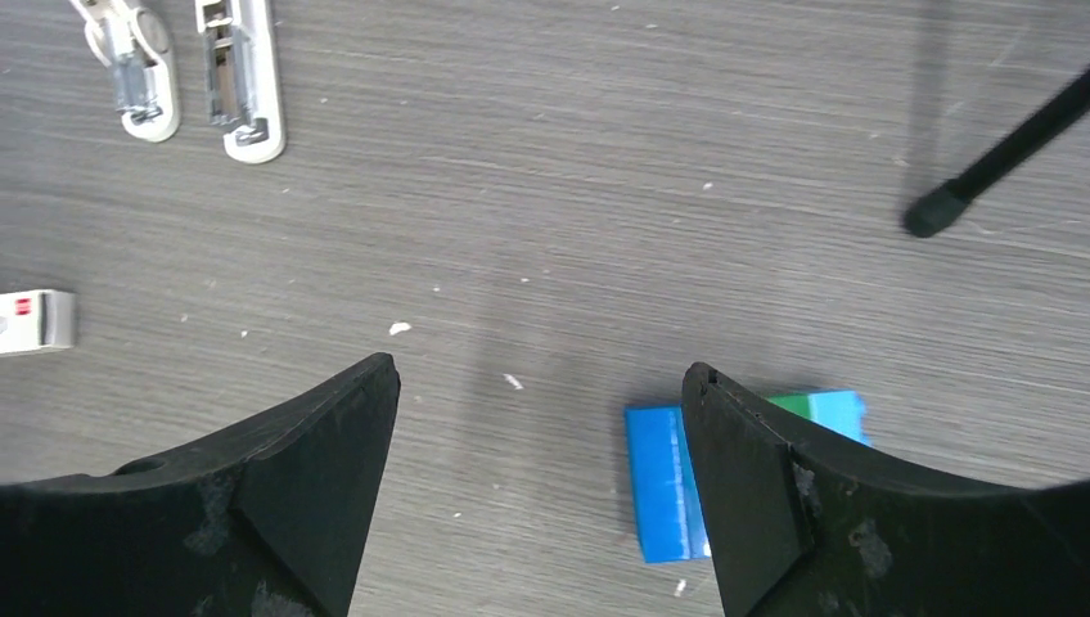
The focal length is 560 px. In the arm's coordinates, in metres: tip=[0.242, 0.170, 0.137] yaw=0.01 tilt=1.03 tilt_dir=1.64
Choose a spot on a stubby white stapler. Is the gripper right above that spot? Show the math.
Stubby white stapler: at (126, 32)
Where the gripper would land: (568, 381)
Gap right in the image ≈ -0.228 m
Gap up in the image ≈ 0.180 m
Image right, in the arm's axes = (cos(yaw), sin(yaw)) = (cos(0.01), sin(0.01)) = (1.000, 0.010)
Image up, in the arm's axes = (-sin(yaw), cos(yaw)) = (-0.010, 1.000)
Move = gap right × image right + gap up × image up = -0.228 × (1.000, 0.010) + 0.180 × (-0.010, 1.000) = (-0.230, 0.178) m
New position = tip + move = (0.242, 0.170) + (-0.230, 0.178) = (0.012, 0.348) m
Length of the move = √((-0.230)² + 0.178²) = 0.291 m
Lined up (within 0.02 m)? 0.291 ≥ 0.02, so no
